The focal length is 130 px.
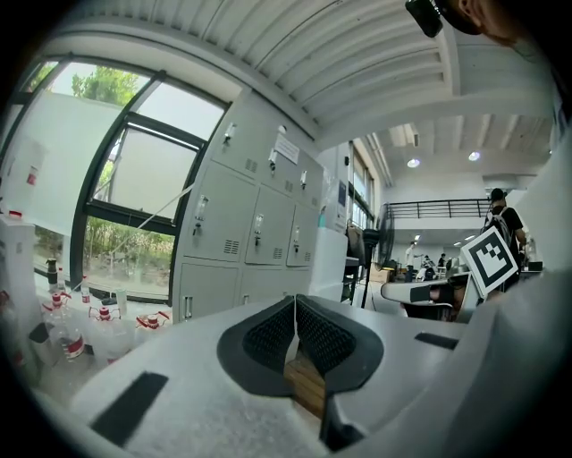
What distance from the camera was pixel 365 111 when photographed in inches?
49.57

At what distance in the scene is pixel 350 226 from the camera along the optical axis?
2.52 meters

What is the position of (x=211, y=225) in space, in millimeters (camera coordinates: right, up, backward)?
(-357, 16, -554)

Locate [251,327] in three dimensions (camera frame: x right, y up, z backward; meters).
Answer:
(-0.021, -0.053, -0.062)

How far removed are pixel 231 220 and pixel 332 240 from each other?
0.87 meters

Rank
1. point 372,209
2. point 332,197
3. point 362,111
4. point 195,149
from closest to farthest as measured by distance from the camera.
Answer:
1. point 195,149
2. point 362,111
3. point 332,197
4. point 372,209

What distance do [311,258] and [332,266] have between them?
281 mm

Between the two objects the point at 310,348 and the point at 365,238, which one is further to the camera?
the point at 365,238

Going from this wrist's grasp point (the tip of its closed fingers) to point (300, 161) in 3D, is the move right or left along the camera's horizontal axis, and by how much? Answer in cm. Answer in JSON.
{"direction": "right", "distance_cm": 6.4}

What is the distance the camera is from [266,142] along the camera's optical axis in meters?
0.75

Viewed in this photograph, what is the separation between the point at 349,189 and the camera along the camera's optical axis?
11.048 feet

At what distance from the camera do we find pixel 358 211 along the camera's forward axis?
3895 mm

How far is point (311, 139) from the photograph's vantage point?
1794 mm

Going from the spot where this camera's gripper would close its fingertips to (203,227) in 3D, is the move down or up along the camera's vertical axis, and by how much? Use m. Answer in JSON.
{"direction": "up", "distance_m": 0.061}

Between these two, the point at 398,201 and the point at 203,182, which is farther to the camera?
the point at 398,201

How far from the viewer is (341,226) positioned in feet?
7.71

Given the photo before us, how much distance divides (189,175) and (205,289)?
3.501 ft

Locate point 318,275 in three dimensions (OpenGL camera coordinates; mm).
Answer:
(219, -366, -1040)

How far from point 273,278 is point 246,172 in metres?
0.63

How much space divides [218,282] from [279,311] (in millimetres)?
617

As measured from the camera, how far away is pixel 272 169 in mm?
783

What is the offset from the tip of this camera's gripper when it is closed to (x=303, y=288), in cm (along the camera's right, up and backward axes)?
(8.5, -39.9, -87.2)

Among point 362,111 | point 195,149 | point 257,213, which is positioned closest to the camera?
point 257,213

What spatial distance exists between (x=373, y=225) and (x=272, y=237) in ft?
18.32

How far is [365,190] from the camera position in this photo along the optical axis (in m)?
4.67

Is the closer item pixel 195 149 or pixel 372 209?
pixel 195 149

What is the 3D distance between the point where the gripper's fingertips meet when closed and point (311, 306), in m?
0.02
